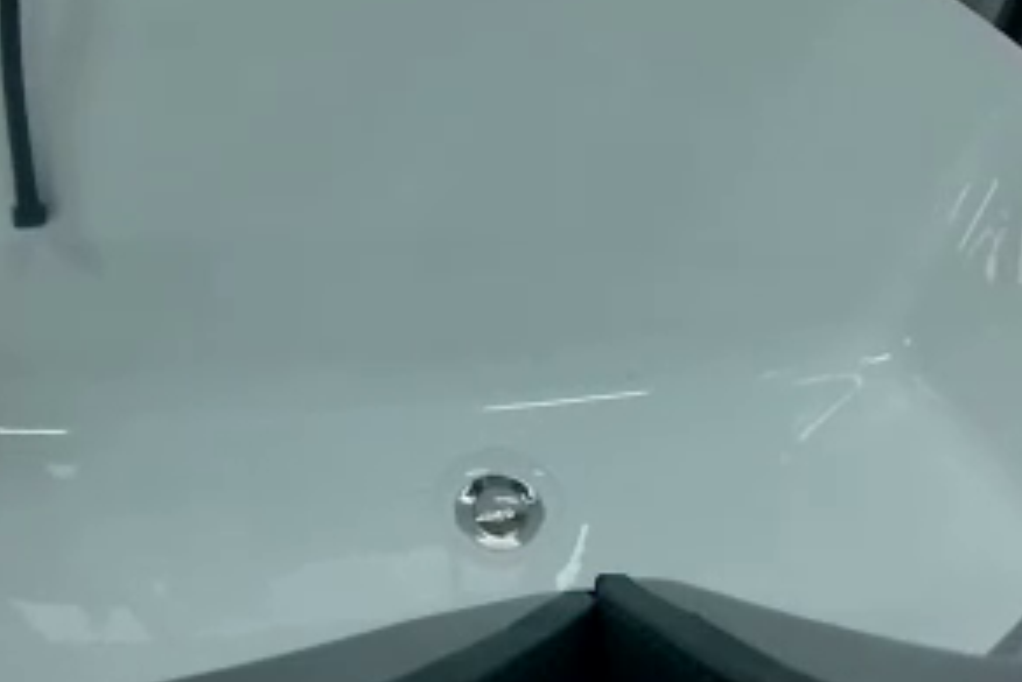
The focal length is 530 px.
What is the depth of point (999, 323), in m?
0.530
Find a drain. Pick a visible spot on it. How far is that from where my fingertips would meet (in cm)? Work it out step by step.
Where the fingertips would meet: pixel (623, 577), depth ≈ 11.0 cm
Drain: pixel (491, 508), depth ≈ 36.9 cm
Ahead = object depth − fingertip depth = 36.9 − 11.0 = 25.9 cm
Right of the fingertips ≈ -7.7 cm
Down from the fingertips ≈ 7.3 cm
Distance = √(ahead² + right² + down²) = √(25.9² + (-7.7)² + 7.3²) = 28.0 cm
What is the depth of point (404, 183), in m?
0.324
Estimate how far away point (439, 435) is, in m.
0.394
